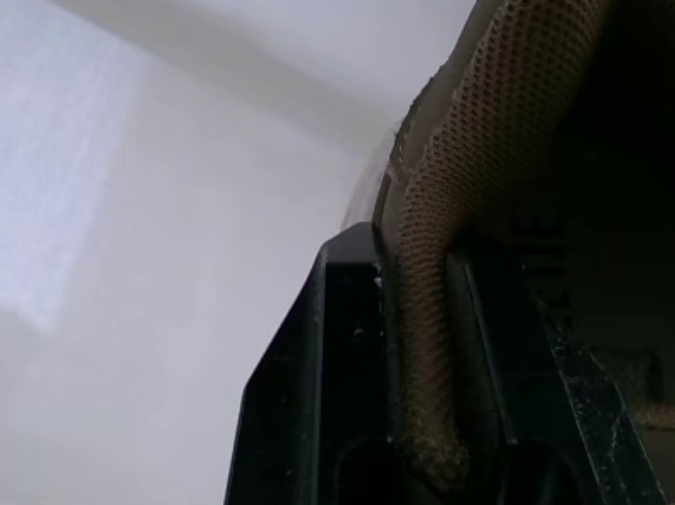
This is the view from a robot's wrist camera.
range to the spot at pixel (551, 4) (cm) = 7
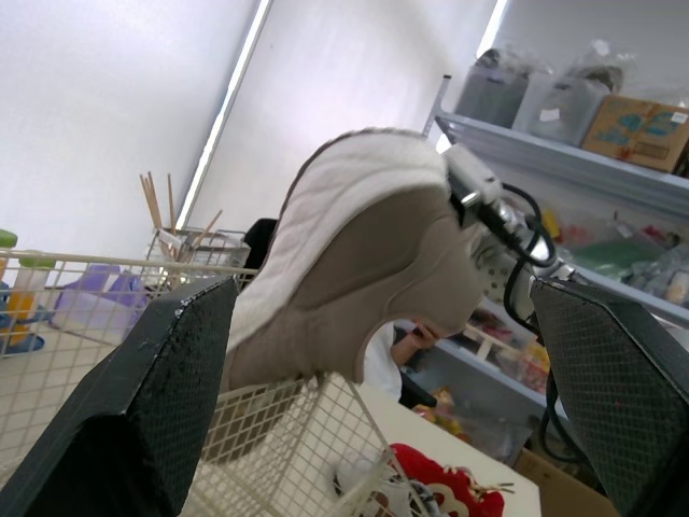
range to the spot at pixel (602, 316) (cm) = 7
